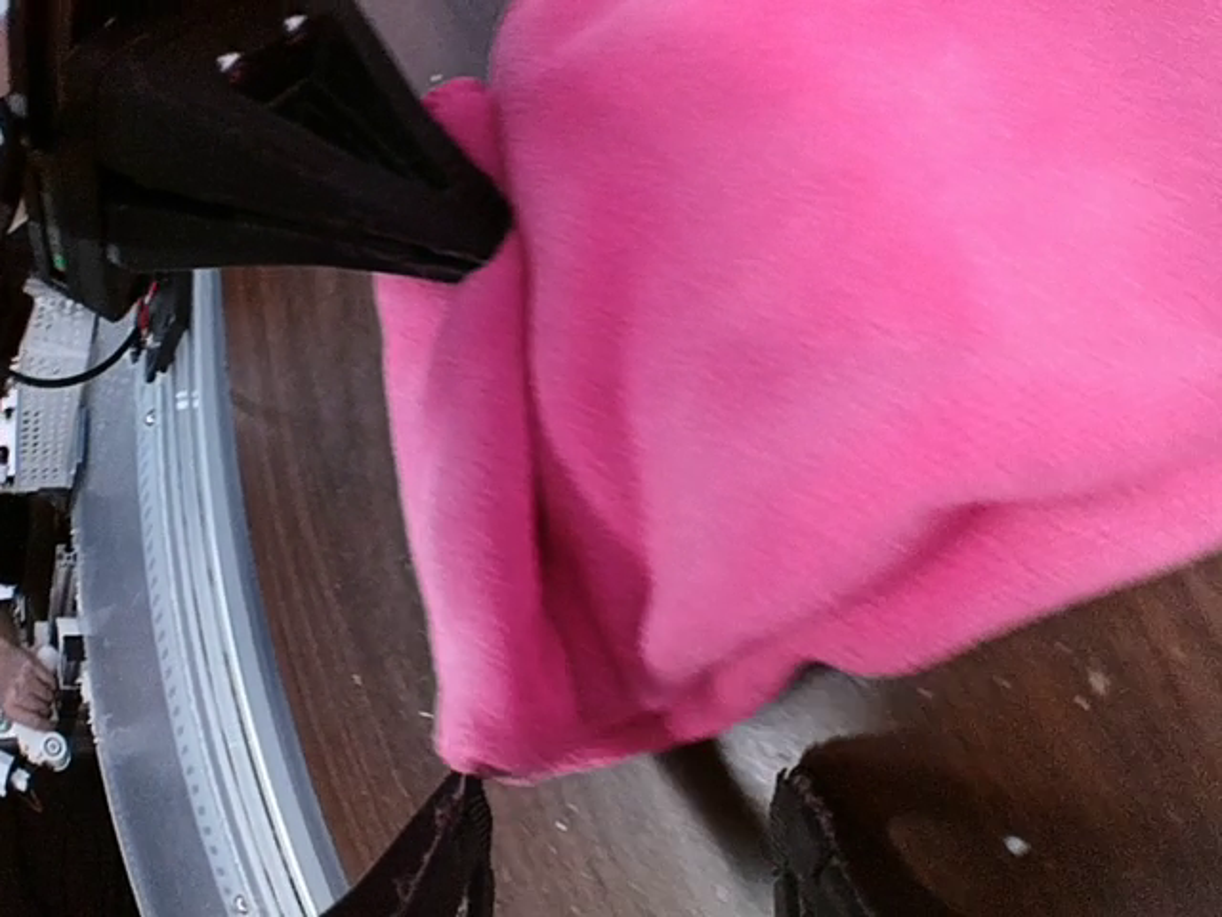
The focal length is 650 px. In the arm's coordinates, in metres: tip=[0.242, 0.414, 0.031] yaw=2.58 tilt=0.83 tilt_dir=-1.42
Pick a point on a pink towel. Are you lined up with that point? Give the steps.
Pink towel: at (829, 367)
Going straight down, the gripper lands at: (687, 773)
Offset right in the image ≈ 0.036 m
Offset up in the image ≈ 0.061 m
Image right, in the arm's axes = (cos(yaw), sin(yaw)) = (cos(2.58), sin(2.58)) = (-0.846, 0.533)
Image up, in the arm's axes = (-sin(yaw), cos(yaw)) = (-0.533, -0.846)
Move = offset right × image right + offset up × image up = 0.036 × (-0.846, 0.533) + 0.061 × (-0.533, -0.846) = (-0.063, -0.032) m
Target = tip + move = (0.242, 0.414) + (-0.063, -0.032) = (0.179, 0.382) m
Distance to move = √((-0.063)² + (-0.032)²) = 0.071 m
Lined up (within 0.02 m)? 0.071 ≥ 0.02, so no
